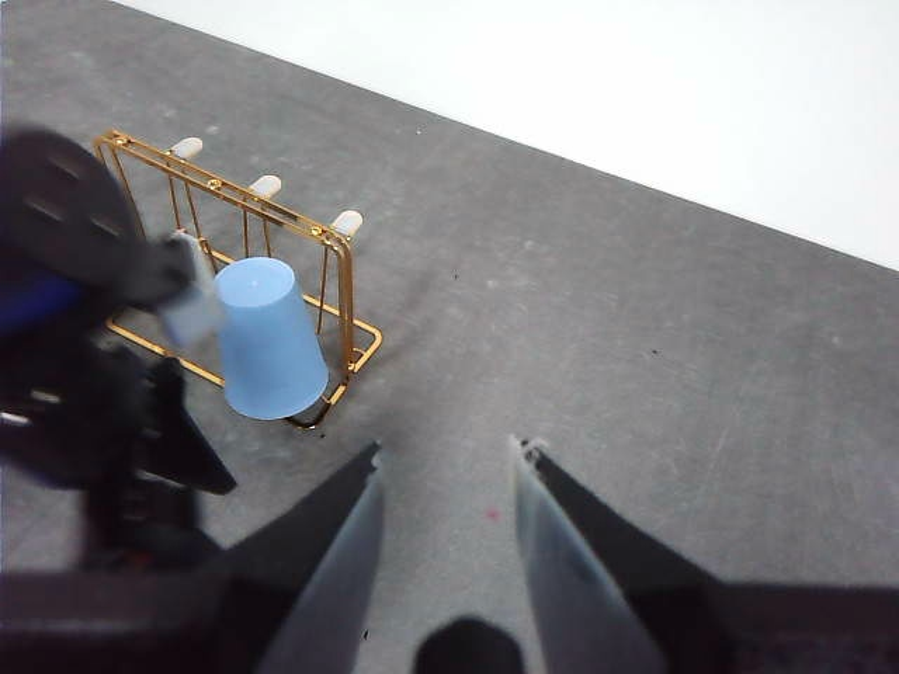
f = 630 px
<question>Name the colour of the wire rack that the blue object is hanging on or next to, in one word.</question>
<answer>Gold</answer>
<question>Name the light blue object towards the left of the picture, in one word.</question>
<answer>Cup</answer>
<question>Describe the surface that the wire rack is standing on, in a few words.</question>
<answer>A plain grey tabletop</answer>
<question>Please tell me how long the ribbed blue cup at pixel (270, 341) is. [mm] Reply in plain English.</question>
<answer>From one end to the other, the ribbed blue cup at pixel (270, 341) is roughly 125 mm.</answer>
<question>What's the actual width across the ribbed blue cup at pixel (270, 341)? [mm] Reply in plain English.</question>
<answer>To grasp the ribbed blue cup at pixel (270, 341), the gripper must open about 70 mm.</answer>
